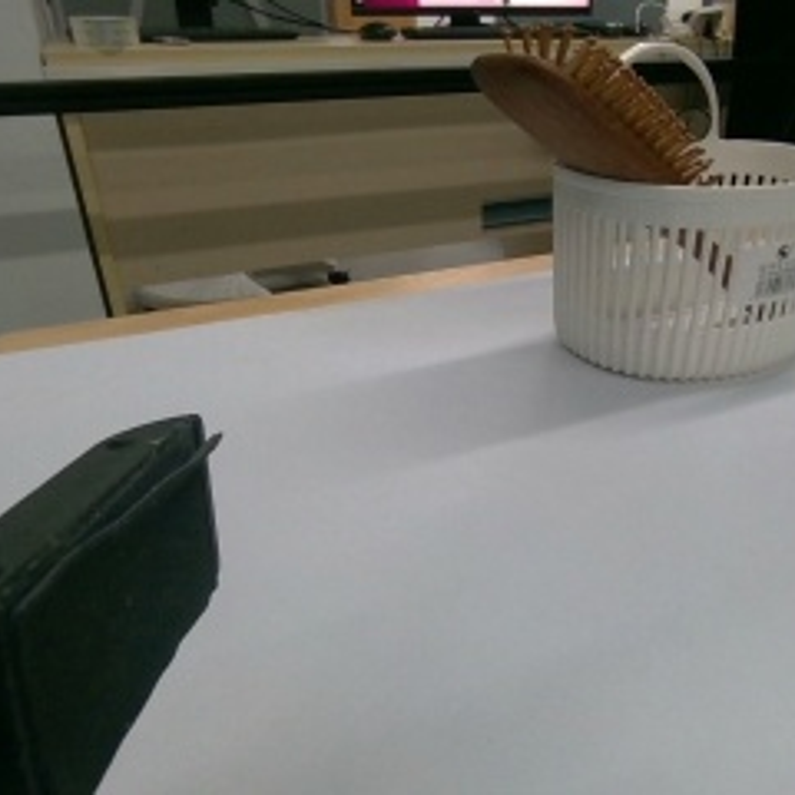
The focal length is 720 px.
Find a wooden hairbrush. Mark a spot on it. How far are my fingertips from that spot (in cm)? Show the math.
Where the fingertips would meet: at (541, 439), depth ≈ 11.2 cm
Wooden hairbrush: at (578, 97), depth ≈ 29.0 cm
Forward = object depth - fingertip depth = 29.0 - 11.2 = 17.8 cm
Right of the fingertips ≈ 3.2 cm
Down from the fingertips ≈ -12.8 cm
Total distance = sqrt(forward^2 + right^2 + down^2) = sqrt(17.8^2 + 3.2^2 + (-12.8)^2) = 22.2 cm
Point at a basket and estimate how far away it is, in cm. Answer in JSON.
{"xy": [690, 263], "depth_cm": 33.6}
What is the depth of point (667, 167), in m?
0.324
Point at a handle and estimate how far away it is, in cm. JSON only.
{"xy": [650, 48], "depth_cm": 38.7}
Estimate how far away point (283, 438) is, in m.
0.322
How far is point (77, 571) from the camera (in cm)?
6.3
